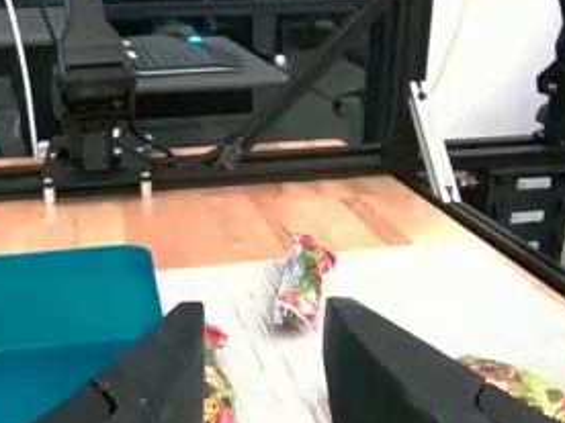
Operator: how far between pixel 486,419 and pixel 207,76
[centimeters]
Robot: 112.7
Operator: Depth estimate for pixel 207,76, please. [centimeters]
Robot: 115.4
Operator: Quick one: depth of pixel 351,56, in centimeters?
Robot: 89.0
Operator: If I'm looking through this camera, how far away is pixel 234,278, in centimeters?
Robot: 58.5
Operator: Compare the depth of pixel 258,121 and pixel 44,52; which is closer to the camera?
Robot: pixel 258,121
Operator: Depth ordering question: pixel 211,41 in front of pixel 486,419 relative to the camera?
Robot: No.
